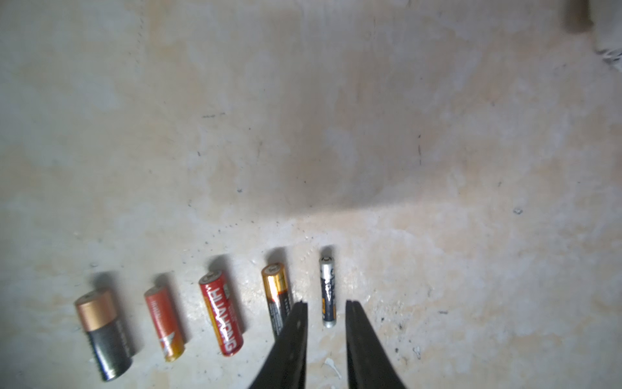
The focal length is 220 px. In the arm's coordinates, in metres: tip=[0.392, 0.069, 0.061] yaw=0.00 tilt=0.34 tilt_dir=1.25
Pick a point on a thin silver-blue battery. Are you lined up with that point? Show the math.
Thin silver-blue battery: at (327, 293)
Spot straight below the gripper: (316, 266)
Error right in the picture ≈ 0.006 m
Error up in the picture ≈ -0.015 m
Picture right, in the arm's axes = (cos(yaw), sin(yaw)) = (cos(0.00), sin(0.00)) = (1.000, 0.000)
Picture up, in the arm's axes = (-sin(yaw), cos(yaw)) = (0.000, 1.000)
Move = error right × picture right + error up × picture up = 0.006 × (1.000, 0.000) + (-0.015) × (0.000, 1.000) = (0.006, -0.015) m
Target = tip + move = (0.392, 0.069) + (0.006, -0.015) = (0.398, 0.054) m
Distance to move = √(0.006² + (-0.015)²) = 0.016 m
Lined up (within 0.02 m)? 0.016 < 0.02, so yes
